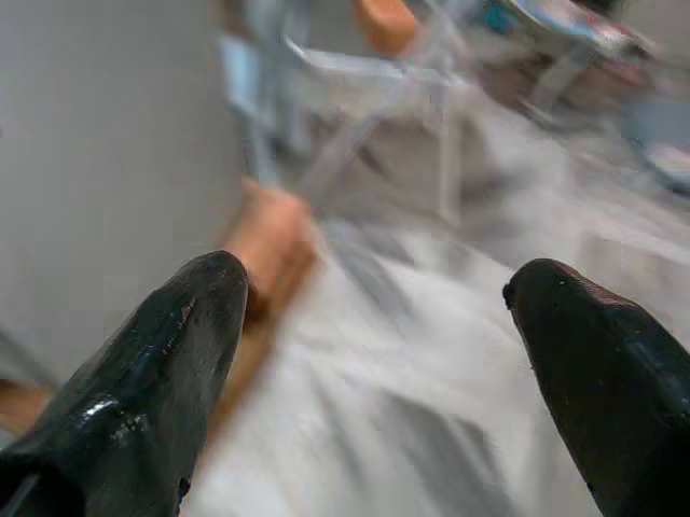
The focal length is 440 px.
(1) So how far away from us is the surface at (315, 345) in this picture?
Solution: About 908 mm.
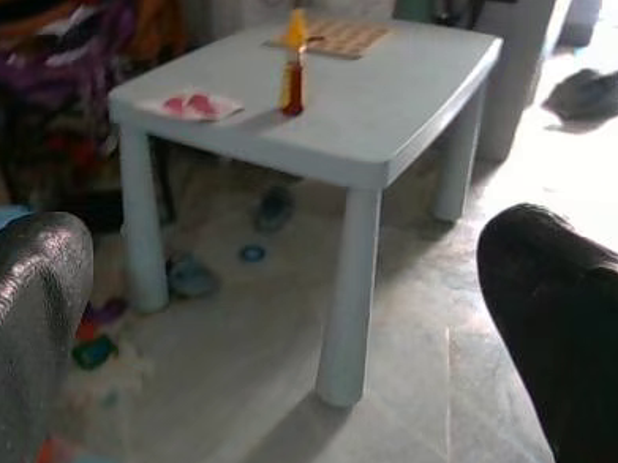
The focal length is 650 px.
(2) So how far away from us is the surface at (433, 416) in this picture?
Solution: About 1103 mm.
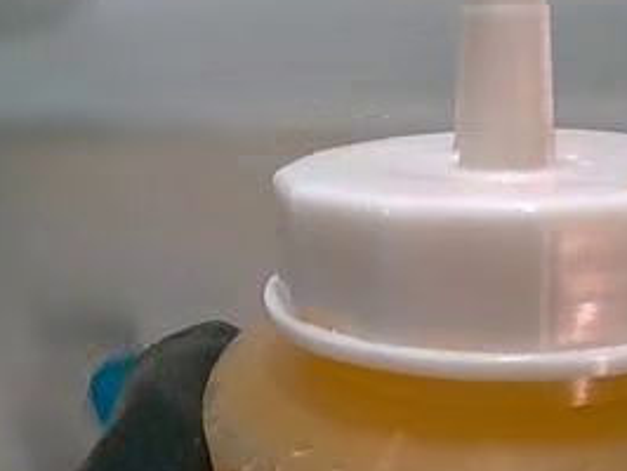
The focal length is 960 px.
(3) So how far away from us is the surface at (503, 111) in this picture?
Solution: About 63 mm.
